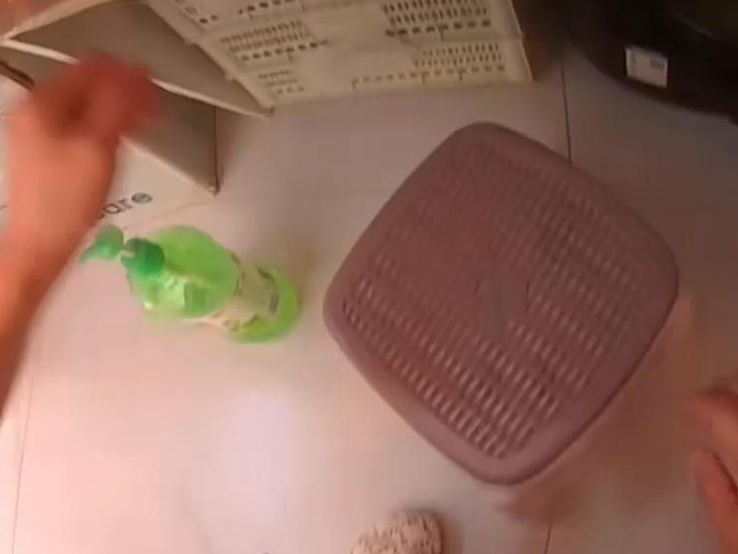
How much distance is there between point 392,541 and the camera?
570 millimetres

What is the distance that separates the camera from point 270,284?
26.37 inches

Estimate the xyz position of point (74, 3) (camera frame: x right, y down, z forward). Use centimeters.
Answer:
(-17.6, -18.0, 32.2)

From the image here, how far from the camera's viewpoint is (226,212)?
0.827 meters

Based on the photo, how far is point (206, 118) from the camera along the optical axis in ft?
2.831

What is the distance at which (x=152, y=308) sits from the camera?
59.6 centimetres

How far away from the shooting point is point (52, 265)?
26.7cm

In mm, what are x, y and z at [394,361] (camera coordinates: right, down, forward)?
(18, 58, 418)

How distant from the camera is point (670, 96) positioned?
0.602m

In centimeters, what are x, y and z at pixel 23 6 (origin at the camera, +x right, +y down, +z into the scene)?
(-21.9, -18.9, 32.7)

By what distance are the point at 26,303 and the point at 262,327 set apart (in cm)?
42.2

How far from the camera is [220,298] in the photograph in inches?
24.43

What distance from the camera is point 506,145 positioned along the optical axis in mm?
433
